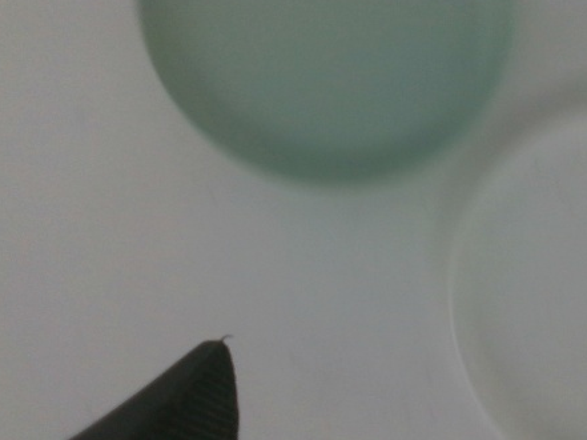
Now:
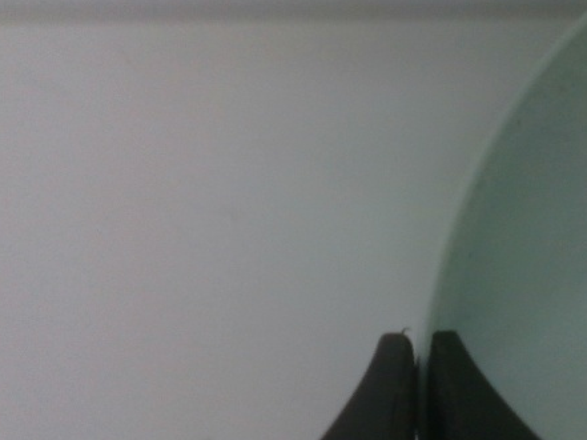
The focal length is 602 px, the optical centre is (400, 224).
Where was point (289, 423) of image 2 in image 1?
[121, 89]
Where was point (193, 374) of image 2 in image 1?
[54, 71]
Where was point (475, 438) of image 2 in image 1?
on the gripper
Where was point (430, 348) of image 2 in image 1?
on the gripper
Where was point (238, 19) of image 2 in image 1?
out of view
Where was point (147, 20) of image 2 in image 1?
out of view
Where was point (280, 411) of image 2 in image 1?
[113, 83]
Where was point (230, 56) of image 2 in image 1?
out of view
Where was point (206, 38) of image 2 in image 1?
out of view
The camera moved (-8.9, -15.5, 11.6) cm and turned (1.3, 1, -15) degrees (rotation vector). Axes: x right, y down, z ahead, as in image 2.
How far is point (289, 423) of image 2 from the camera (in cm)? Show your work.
Match in image 1: (121, 89)
Lens distortion: small
With the camera's turn undone = (121, 89) rotated by (-1.3, -1, 15) degrees = (153, 33)
Disparity in y = 33 - 423 = -390 px
Pixels from centre = 33 - 224 = -191 px
Depth = (focal length * move down - pixels from centre * move ahead) / disparity = (602 * (-15.5) - (-191) * 11.6) / (-390) = (-9331 - (-2215.6)) / (-390) = -7115.4 / (-390) = 18.2 cm
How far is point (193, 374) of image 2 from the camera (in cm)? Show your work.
Match in image 1: (54, 71)
Lens distortion: small
With the camera's turn undone = (54, 71) rotated by (-1.3, -1, 15) degrees = (93, -2)
Disparity in y = -2 - 374 = -376 px
Pixels from centre = -2 - 224 = -226 px
Depth = (focal length * move down - pixels from centre * move ahead) / disparity = (602 * (-15.5) - (-226) * 11.6) / (-376) = (-9331 - (-2621.6)) / (-376) = -6709.4 / (-376) = 17.8 cm
